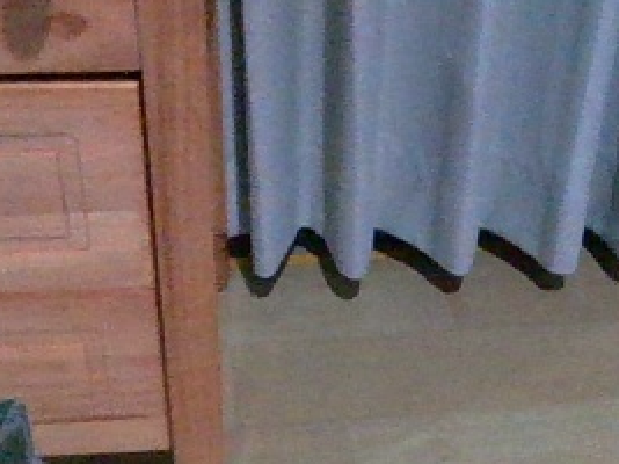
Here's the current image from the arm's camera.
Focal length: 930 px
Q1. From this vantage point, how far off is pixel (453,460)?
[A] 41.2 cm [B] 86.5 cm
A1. B

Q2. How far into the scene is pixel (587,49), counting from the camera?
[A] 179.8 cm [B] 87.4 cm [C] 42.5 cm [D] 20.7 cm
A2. B

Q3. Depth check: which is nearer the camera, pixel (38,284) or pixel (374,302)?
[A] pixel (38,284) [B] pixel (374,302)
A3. A

